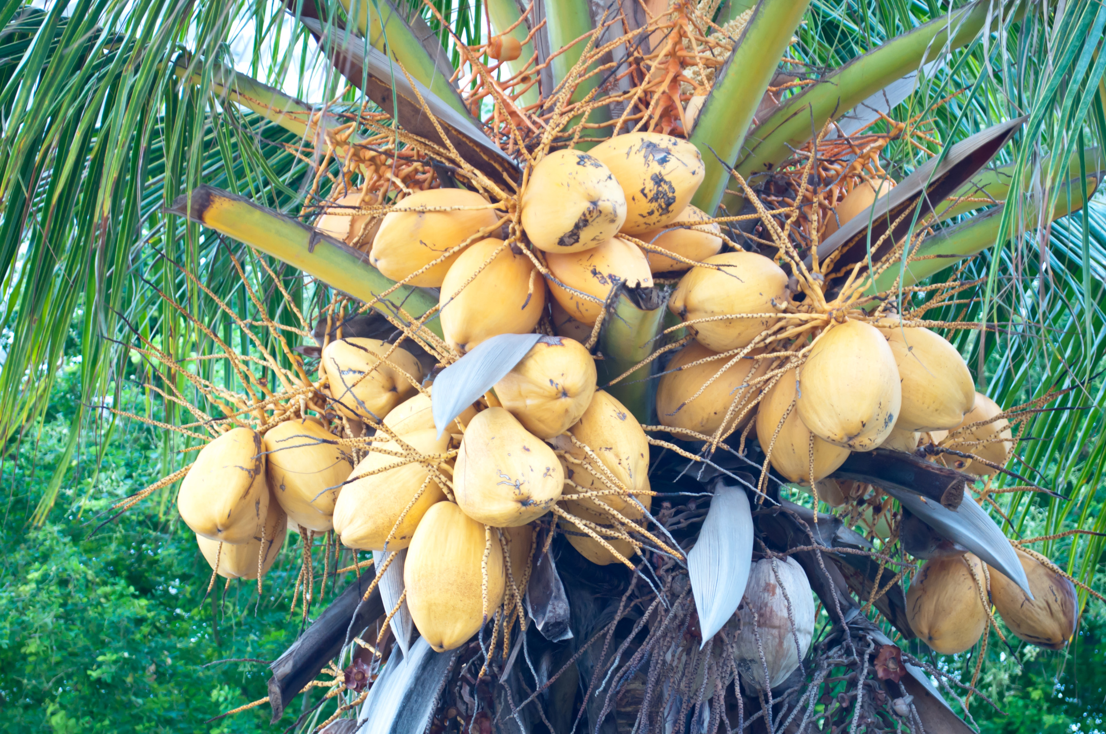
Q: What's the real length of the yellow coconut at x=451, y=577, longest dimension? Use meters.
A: About 0.2m.
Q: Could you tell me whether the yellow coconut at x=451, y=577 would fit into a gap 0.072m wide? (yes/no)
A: No.
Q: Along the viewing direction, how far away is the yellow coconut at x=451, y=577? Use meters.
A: About 1.8m.
